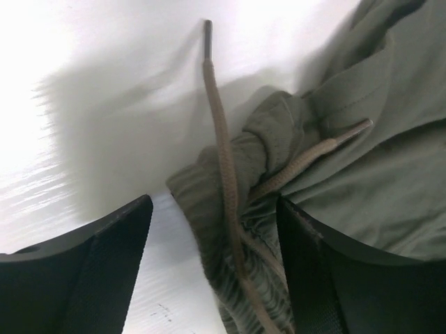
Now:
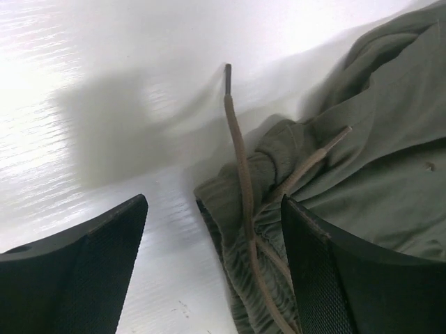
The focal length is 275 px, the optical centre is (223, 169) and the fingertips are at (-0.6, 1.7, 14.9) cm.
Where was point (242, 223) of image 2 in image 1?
[225, 222]
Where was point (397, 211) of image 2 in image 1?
[407, 196]
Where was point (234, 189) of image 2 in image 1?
[214, 180]
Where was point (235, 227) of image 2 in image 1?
[215, 227]
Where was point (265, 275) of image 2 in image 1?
[255, 278]
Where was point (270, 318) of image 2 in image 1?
[260, 326]
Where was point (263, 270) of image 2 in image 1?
[253, 272]
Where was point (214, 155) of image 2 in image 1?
[190, 135]
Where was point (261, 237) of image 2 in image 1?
[251, 233]
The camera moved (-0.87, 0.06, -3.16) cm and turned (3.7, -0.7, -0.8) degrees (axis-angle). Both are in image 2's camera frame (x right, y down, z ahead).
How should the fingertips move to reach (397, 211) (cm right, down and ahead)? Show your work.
Match in image 1: (407, 196)
Lens distortion: small
Without the rotation = (407, 196) rotated by (-3.7, 0.7, 0.8) degrees = (413, 217)
Shift in x = 413 − 397 = 16 px
Pixels from centre = 413 − 223 = 190 px
Depth = (focal length × move right − pixels from centre × move ahead) ÷ shift = (275 × (-0.87) − 190 × (-3.16)) ÷ 16 = (-239.25 − (-600.4)) ÷ 16 = 361.15 ÷ 16 = 22.6 cm
Right of the camera ≈ 14.5 cm
Down from the camera ≈ 3.5 cm
From the fingertips = (right, down, depth) − fingertips = (14.5, 3.5, 22.6) − (-0.6, 1.7, 14.9) = (15.1, 1.8, 7.7) cm
If I closed now, would that point be between the fingertips? no
